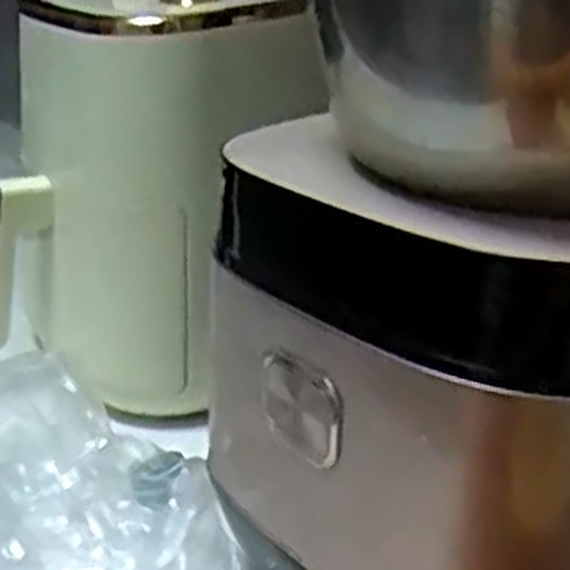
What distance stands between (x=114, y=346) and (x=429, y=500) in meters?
0.350

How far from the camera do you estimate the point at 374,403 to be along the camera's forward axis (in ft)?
1.512

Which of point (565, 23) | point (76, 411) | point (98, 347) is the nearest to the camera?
point (565, 23)

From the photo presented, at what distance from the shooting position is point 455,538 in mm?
447

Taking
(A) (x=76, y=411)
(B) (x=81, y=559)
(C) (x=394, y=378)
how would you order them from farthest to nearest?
(A) (x=76, y=411), (B) (x=81, y=559), (C) (x=394, y=378)

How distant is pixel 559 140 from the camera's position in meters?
0.418

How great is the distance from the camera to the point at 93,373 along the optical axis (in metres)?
0.747

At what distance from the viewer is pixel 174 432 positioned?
2.414ft

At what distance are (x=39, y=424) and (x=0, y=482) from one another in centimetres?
4.7

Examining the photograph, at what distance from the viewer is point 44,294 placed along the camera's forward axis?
77.0 centimetres

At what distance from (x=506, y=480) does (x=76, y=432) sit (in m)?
0.296

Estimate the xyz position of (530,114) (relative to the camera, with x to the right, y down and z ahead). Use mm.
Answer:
(93, -65, 416)

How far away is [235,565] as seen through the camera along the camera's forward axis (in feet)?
1.791

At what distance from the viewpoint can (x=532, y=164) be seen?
425 millimetres

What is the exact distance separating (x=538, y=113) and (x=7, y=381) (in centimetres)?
37.3

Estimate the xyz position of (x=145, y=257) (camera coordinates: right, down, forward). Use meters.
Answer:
(-0.097, -0.019, 0.728)

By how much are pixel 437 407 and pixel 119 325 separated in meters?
0.364

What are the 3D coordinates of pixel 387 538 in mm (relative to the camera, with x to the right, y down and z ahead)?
(46, 115, 483)

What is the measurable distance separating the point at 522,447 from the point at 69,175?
431 millimetres

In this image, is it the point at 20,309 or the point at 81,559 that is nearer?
the point at 81,559

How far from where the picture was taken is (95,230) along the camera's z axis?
0.750m

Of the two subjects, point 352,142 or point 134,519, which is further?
point 134,519

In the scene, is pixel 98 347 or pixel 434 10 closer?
pixel 434 10
